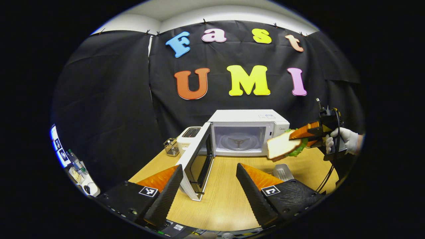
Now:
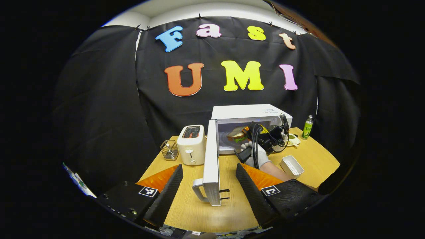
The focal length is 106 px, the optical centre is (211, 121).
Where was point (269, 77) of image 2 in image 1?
[277, 81]
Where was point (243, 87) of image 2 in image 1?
[248, 92]
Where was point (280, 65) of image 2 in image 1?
[288, 69]
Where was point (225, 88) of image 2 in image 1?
[230, 93]
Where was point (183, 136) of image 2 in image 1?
[183, 135]
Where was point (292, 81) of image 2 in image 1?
[301, 85]
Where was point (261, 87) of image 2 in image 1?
[268, 92]
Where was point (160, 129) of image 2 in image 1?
[168, 128]
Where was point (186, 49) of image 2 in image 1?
[194, 54]
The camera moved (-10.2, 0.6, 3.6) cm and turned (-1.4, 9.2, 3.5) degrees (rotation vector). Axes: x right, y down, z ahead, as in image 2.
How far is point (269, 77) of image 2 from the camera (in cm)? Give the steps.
Match in image 1: (277, 81)
Lens distortion: too large to triangulate
Estimated depth ≈ 74.8 cm
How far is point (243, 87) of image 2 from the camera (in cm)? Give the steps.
Match in image 1: (248, 92)
Lens distortion: too large to triangulate
Estimated depth ≈ 78.8 cm
